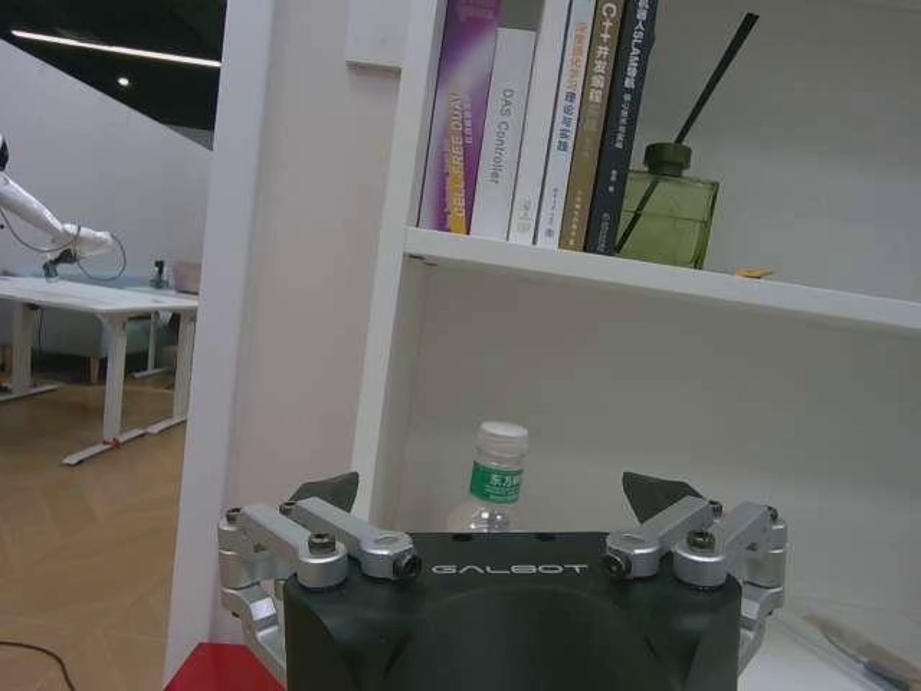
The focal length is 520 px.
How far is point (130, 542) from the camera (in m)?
1.733
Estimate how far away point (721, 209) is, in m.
0.549
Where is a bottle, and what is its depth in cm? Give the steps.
Pixel: (497, 471)
Opposite edges: (470, 474), (520, 488)
Span in pixels = √((520 − 470)² + (488 − 474)²) = 52 px
Actual span ≈ 3.9 cm
Depth = focal length × actual span / span in pixels = 520 × 3.9 / 52 = 39.0 cm
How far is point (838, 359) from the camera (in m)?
0.559
